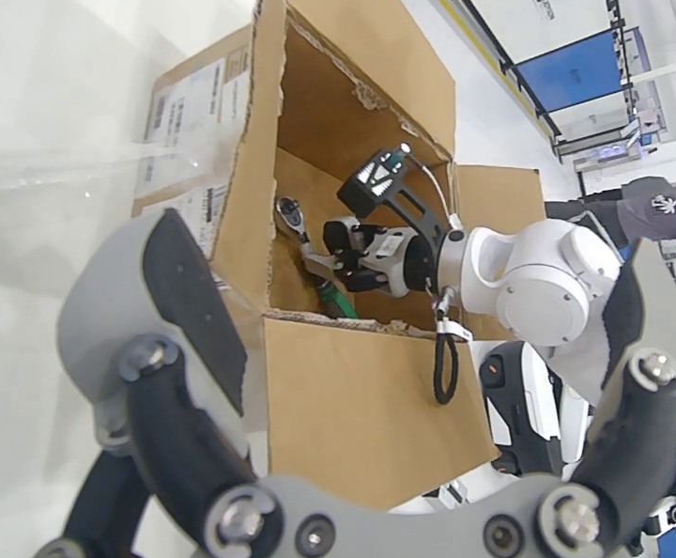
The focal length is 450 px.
The surface at (50,221) has a depth from the camera of thirty-five centimetres.
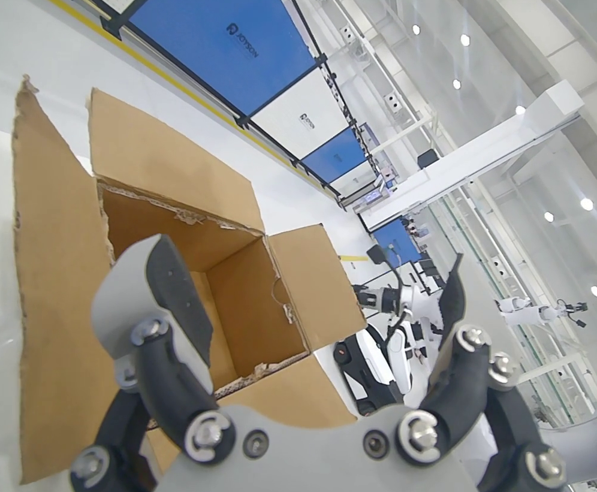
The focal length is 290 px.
The surface at (286,177) has a depth from the camera of three hundred sixty-seven centimetres.
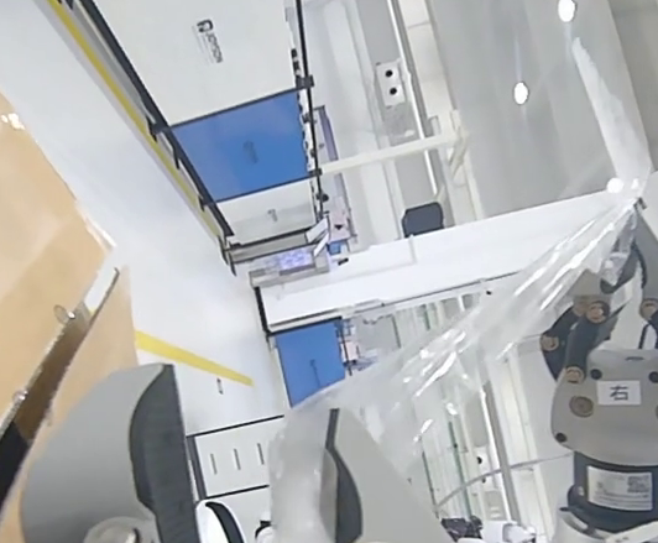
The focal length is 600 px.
The surface at (631,275) has a depth from the camera of twenty-nine centimetres.
